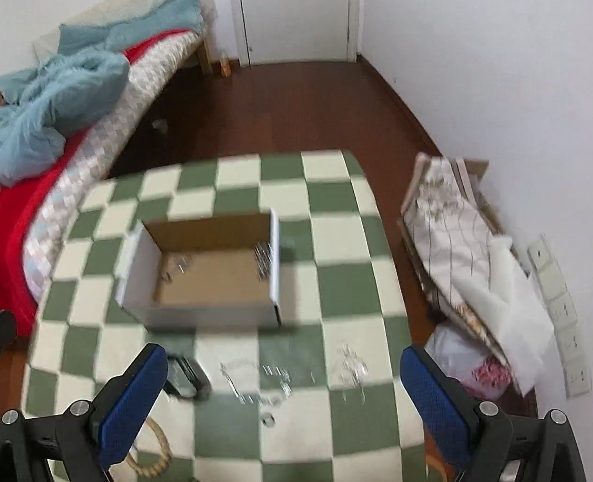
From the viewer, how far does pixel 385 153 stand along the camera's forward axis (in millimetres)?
1247

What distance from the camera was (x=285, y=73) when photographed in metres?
1.851

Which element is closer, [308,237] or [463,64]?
[308,237]

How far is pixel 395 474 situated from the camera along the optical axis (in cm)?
21.8

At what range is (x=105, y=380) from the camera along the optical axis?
10.87 inches

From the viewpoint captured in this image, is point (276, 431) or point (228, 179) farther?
point (228, 179)

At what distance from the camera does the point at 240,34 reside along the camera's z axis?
5.780 feet

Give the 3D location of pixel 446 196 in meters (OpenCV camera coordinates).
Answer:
(0.418, -0.132, 0.716)

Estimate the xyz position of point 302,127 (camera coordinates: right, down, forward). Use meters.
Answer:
(0.032, -0.572, 1.369)

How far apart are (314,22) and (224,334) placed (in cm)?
228.9

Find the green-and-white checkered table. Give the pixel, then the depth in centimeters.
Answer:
(346, 275), 36.6 centimeters

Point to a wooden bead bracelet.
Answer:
(153,454)

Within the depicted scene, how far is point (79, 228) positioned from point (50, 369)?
0.270 meters

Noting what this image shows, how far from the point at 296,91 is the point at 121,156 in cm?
111.2

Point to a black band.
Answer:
(188,375)

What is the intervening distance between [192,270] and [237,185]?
169 millimetres

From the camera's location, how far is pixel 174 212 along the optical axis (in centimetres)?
44.0

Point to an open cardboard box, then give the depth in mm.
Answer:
(136, 271), 313 mm

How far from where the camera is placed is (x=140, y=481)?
0.204m

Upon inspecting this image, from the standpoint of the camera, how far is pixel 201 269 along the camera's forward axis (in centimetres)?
37.3

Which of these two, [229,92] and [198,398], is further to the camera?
[229,92]
